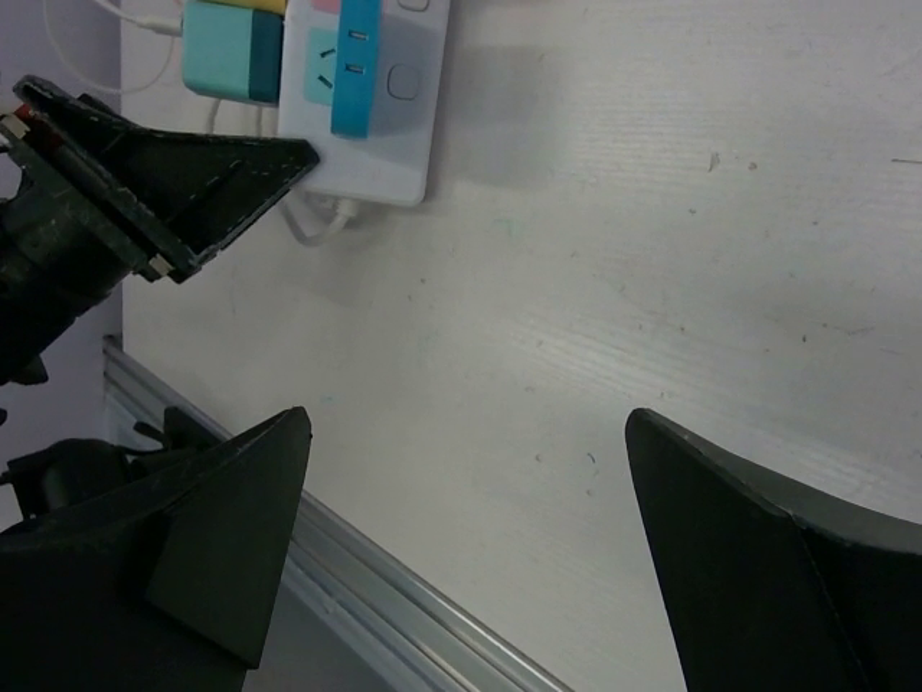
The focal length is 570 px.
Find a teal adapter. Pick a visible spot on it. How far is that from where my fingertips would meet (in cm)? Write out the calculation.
Where the fingertips would meet: at (467, 423), depth: about 14.9 cm
Teal adapter: at (232, 43), depth: about 26.3 cm
Ahead = object depth - fingertip depth = 26.3 - 14.9 = 11.4 cm
Right of the fingertips: about -11.1 cm
Down from the fingertips: about -16.4 cm
Distance = sqrt(ahead^2 + right^2 + down^2) = sqrt(11.4^2 + (-11.1)^2 + (-16.4)^2) = 22.9 cm
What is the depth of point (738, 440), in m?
0.23
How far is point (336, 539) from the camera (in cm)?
41.6
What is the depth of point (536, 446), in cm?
29.3
